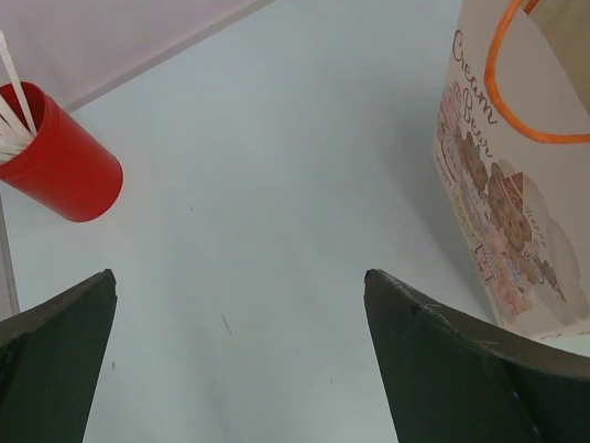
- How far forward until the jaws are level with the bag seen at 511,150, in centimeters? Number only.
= 12.1
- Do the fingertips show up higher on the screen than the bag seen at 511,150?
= no
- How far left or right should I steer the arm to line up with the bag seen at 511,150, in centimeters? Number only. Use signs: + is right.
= +16.7
